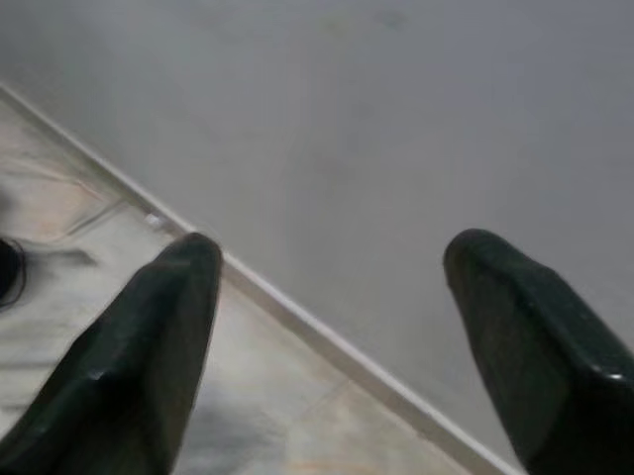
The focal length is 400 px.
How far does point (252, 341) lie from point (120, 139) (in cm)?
58.1

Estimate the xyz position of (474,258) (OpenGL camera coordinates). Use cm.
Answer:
(3.4, -0.5, -8.8)

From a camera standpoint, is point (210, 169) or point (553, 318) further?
point (210, 169)

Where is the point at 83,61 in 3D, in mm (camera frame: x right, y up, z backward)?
(-515, 381, -881)

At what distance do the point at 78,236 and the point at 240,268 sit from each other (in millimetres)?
470

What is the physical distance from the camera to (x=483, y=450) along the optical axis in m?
0.699

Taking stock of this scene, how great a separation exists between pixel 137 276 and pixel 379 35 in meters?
0.434

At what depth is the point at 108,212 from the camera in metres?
1.101

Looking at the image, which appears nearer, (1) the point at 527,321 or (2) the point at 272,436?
(1) the point at 527,321

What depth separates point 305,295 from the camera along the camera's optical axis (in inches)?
32.01

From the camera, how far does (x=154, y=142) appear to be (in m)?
0.870

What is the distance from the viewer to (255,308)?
0.929 metres

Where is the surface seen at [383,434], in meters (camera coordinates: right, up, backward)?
(0.130, -0.391, -0.781)

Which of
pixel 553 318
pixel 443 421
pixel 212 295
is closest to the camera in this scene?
pixel 553 318

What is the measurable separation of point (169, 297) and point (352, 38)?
18.00 inches

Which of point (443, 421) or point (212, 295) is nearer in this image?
point (212, 295)

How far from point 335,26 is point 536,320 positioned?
0.471 metres

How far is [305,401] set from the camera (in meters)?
0.810

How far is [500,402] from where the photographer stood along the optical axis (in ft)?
0.253

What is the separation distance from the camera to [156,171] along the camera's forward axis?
93.5 cm

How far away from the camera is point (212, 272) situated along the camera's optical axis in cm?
8.6

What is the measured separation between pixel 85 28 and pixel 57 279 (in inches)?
22.06

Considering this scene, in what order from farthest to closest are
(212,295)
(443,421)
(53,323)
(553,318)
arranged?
(53,323) > (443,421) > (212,295) > (553,318)
